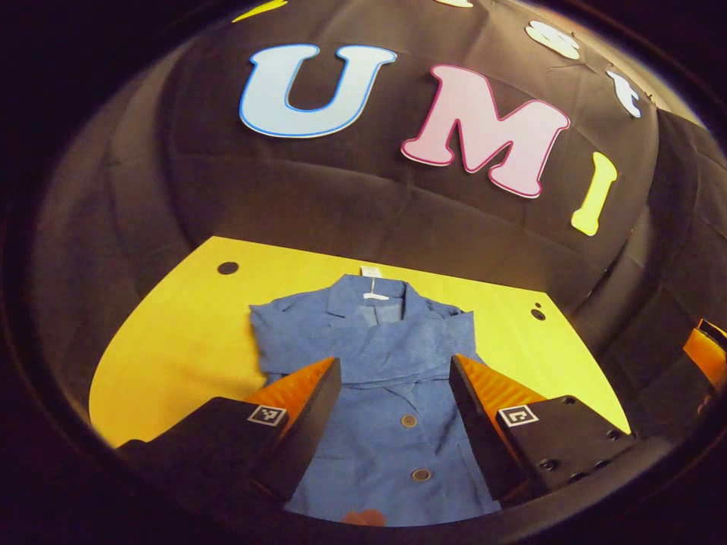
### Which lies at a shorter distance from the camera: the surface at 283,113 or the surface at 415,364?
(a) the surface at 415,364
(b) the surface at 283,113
(a)

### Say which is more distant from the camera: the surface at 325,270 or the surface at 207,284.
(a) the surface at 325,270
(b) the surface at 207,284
(a)

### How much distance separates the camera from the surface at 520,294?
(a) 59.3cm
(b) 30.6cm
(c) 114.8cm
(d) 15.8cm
(a)

